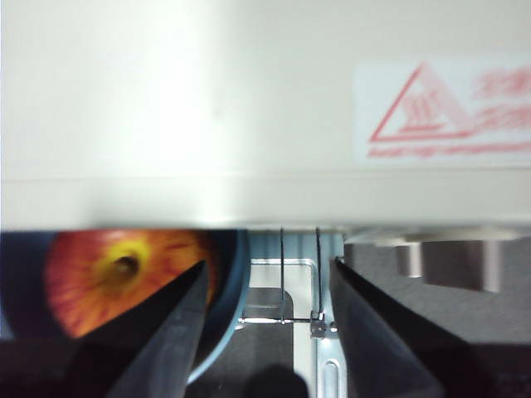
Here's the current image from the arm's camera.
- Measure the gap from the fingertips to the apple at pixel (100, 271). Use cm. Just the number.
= 6.9
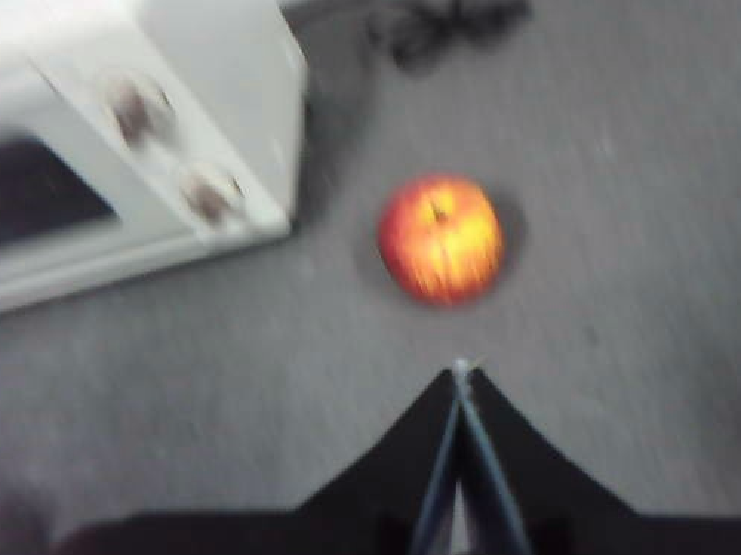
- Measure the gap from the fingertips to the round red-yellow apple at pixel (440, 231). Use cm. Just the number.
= 24.1
